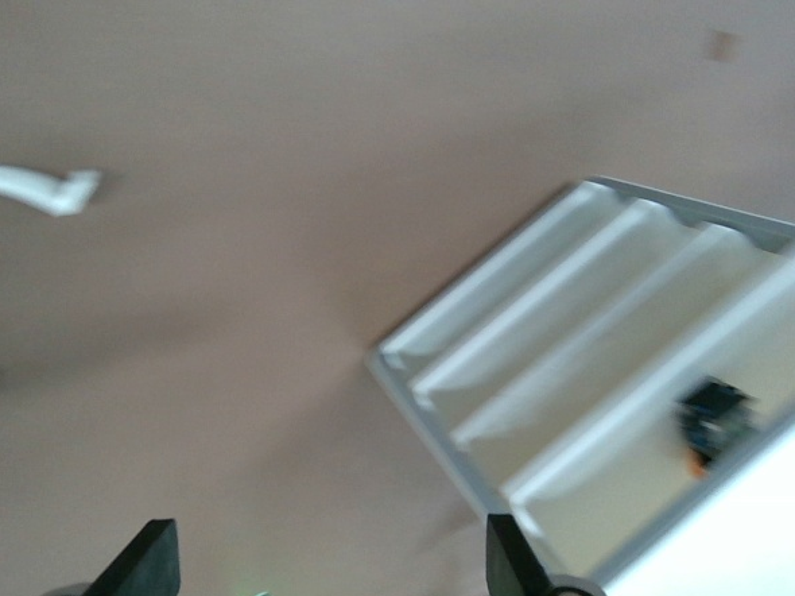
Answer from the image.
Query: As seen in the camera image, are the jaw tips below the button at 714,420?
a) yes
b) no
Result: a) yes
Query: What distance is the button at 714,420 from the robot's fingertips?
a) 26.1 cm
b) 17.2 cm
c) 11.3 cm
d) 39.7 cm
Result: a) 26.1 cm
